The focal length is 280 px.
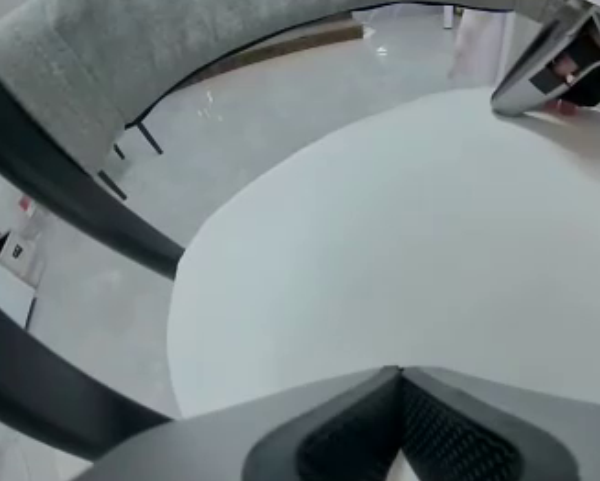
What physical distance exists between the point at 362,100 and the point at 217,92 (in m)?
1.024

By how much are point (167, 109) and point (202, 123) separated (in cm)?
57.8

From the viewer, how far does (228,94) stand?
165.2 cm

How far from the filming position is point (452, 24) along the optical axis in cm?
170.6

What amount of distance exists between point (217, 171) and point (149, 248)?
0.960 m

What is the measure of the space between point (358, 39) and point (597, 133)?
88.02 inches

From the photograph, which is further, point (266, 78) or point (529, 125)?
point (266, 78)

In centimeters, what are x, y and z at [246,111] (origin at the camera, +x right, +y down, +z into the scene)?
(-29.8, -65.4, 141.0)

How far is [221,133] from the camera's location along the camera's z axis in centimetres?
133.2

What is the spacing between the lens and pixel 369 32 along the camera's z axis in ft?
6.202

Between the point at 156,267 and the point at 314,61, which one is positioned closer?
the point at 156,267

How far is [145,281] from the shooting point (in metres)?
0.904

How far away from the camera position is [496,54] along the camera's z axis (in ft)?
1.693

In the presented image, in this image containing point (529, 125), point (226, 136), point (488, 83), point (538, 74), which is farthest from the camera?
point (226, 136)

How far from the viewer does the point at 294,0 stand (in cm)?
24.9

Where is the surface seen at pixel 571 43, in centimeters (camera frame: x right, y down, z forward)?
(15.8, -13.2, 9.5)

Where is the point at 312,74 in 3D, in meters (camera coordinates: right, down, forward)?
(0.025, -0.973, 1.524)

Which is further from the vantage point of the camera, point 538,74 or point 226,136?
point 226,136

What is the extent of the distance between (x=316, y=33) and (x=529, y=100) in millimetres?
2225

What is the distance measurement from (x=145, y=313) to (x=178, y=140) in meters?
0.942

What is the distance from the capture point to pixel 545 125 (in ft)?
0.536

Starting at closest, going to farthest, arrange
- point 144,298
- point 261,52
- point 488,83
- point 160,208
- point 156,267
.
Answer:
point 156,267 < point 488,83 < point 144,298 < point 160,208 < point 261,52

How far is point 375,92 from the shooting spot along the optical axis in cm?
121.1
